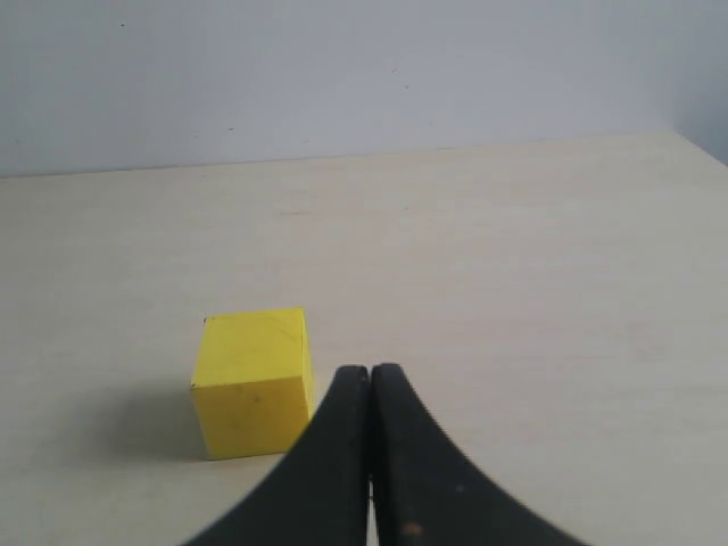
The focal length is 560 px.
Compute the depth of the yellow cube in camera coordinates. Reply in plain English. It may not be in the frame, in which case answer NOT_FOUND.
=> The depth at the yellow cube is 28.4 cm.
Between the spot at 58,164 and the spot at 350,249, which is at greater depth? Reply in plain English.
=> Given the spot at 58,164 and the spot at 350,249, the farther one from the lens is the spot at 58,164.
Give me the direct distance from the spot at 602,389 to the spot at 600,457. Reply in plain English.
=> Measured point to point, the spot at 602,389 and the spot at 600,457 are 5.1 cm apart.
